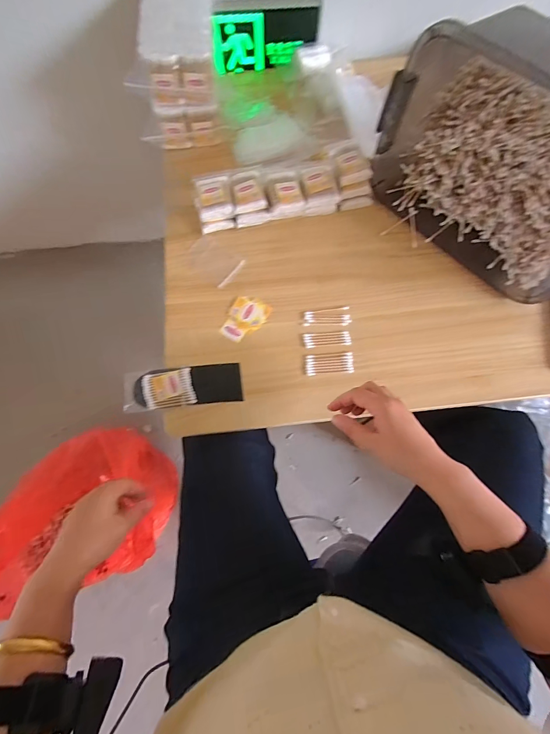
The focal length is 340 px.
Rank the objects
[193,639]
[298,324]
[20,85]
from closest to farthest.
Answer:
[193,639] < [298,324] < [20,85]

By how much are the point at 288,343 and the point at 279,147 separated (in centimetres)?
39.5

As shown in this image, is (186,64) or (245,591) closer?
(245,591)

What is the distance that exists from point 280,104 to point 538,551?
2.762 ft

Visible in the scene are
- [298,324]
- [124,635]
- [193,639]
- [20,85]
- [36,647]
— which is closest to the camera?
[36,647]

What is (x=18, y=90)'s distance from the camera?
133.5cm

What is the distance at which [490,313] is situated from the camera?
21.74 inches

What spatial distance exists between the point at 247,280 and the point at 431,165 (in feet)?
1.211

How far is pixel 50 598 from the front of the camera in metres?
0.314

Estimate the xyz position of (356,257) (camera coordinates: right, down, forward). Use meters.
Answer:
(0.146, -0.196, 0.607)

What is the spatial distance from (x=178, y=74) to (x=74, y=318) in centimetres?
118.9

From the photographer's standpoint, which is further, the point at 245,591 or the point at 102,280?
the point at 102,280

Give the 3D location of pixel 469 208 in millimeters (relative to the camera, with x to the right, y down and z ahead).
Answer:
(332, -270, 581)

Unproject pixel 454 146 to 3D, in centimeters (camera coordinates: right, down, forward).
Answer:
(28.9, -35.5, 54.7)

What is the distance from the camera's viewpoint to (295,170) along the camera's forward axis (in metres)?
0.607

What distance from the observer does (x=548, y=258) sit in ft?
1.742

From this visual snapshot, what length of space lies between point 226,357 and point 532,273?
0.516m

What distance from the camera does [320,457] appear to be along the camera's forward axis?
3.232ft

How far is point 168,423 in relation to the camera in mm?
517

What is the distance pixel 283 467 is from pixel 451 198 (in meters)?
0.763

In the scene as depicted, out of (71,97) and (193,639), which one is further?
(71,97)

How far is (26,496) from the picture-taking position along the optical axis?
2.659 feet

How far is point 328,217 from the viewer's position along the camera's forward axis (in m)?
0.627
